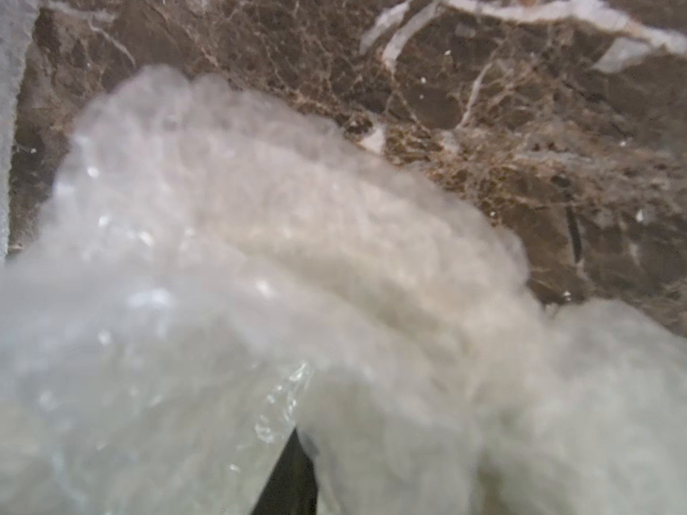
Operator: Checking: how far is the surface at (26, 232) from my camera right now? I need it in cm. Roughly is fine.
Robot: 17 centimetres.
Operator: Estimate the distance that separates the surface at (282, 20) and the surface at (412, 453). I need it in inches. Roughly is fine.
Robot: 5 inches.
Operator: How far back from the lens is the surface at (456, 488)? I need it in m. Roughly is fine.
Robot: 0.10 metres.
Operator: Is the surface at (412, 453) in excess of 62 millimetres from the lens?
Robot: Yes.
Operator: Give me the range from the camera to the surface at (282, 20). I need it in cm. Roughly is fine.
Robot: 12 centimetres.
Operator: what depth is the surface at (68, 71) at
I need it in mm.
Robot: 145 millimetres.
